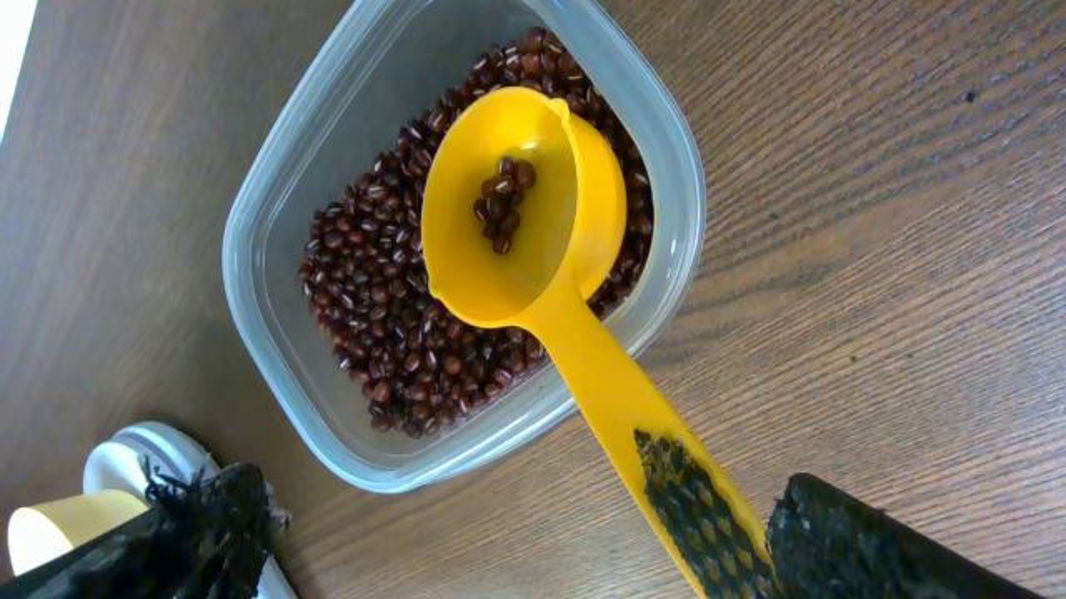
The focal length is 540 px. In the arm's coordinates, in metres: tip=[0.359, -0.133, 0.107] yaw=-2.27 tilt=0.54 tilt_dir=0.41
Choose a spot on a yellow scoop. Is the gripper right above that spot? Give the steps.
Yellow scoop: pixel (527, 282)
Where the gripper would land: (595, 428)
Offset right in the picture ≈ -0.040 m
Offset up in the picture ≈ 0.024 m
Picture right, in the arm's axes = (cos(yaw), sin(yaw)) = (cos(-2.27), sin(-2.27)) = (-0.644, -0.765)
Picture up, in the arm's axes = (-sin(yaw), cos(yaw)) = (0.765, -0.644)
Move = offset right × picture right + offset up × picture up = -0.040 × (-0.644, -0.765) + 0.024 × (0.765, -0.644) = (0.044, 0.015) m
Goal = tip + move = (0.359, -0.133) + (0.044, 0.015) = (0.403, -0.118) m
Length of the move = √(0.044² + 0.015²) = 0.046 m
Lined up (within 0.02 m)? 0.046 ≥ 0.02, so no
